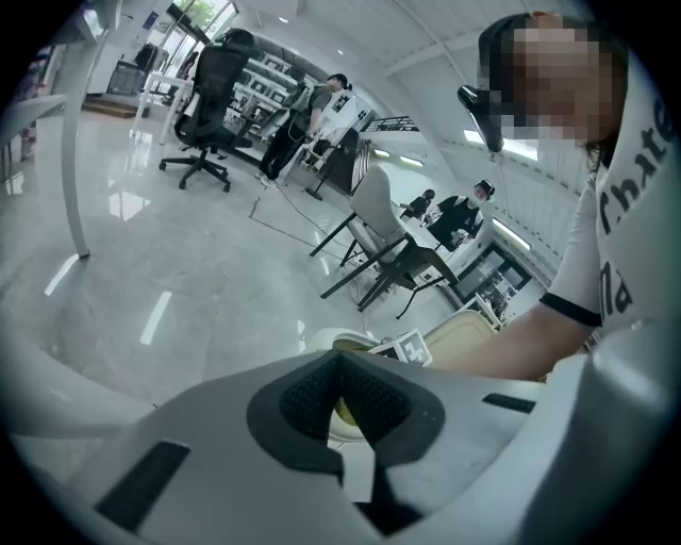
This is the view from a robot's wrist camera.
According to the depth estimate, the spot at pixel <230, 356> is 0.47 metres from the camera.
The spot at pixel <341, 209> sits 3.68 metres from the camera.
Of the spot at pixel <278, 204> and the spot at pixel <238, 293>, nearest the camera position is the spot at pixel <238, 293>.
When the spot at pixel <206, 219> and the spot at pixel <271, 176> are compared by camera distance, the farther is the spot at pixel <271, 176>.
